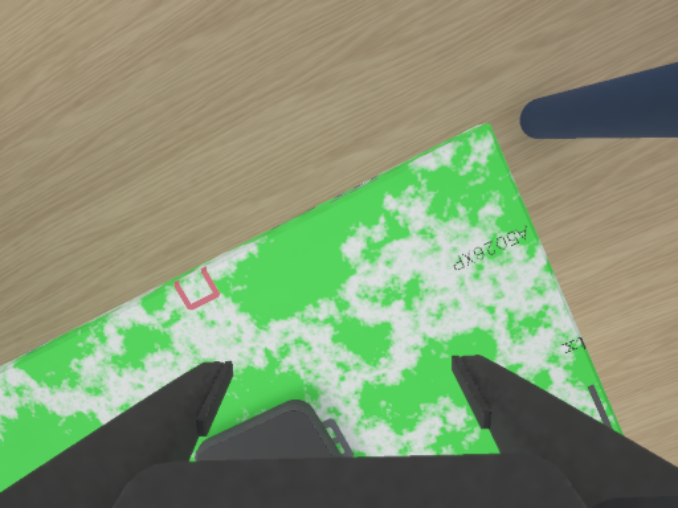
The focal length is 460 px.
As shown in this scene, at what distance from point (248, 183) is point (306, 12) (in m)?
0.408

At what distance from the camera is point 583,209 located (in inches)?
42.83

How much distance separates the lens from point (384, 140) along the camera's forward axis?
42.71 inches

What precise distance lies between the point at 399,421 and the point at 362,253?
0.291 ft

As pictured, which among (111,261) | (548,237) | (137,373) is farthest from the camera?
(111,261)

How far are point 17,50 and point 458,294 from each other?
130.7 cm

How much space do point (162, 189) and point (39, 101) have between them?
1.177 feet

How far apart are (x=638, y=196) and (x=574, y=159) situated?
0.579 ft

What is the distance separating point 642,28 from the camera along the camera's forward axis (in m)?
0.989

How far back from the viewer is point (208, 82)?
3.556 ft

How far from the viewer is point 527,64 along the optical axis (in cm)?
102.3

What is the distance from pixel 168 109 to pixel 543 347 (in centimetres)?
109.3

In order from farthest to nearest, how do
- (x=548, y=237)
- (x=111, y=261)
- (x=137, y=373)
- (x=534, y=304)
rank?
(x=111, y=261), (x=548, y=237), (x=137, y=373), (x=534, y=304)

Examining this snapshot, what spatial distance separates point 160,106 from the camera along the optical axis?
110.5cm

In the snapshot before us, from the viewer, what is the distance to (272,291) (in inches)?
8.70

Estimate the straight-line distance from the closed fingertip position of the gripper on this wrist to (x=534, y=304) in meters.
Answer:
0.118

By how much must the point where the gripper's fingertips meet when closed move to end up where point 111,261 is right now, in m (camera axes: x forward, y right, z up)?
(1.075, -0.595, 0.013)

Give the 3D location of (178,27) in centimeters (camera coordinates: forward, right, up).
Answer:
(106.0, -36.9, 52.1)

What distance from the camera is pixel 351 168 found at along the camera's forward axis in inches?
43.54

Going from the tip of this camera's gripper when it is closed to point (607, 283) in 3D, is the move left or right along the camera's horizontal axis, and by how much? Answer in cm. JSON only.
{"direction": "right", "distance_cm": 65.2}

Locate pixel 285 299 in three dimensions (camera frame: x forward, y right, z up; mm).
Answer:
(221, -26, -22)

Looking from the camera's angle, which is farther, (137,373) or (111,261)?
(111,261)

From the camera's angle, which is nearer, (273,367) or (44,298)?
(273,367)

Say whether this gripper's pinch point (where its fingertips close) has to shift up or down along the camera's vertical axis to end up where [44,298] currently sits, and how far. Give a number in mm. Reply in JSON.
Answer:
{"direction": "down", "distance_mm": 88}

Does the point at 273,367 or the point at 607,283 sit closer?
the point at 273,367

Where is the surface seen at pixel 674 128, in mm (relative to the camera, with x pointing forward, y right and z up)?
(534, 388, 144)

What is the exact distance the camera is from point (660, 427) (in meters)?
1.204
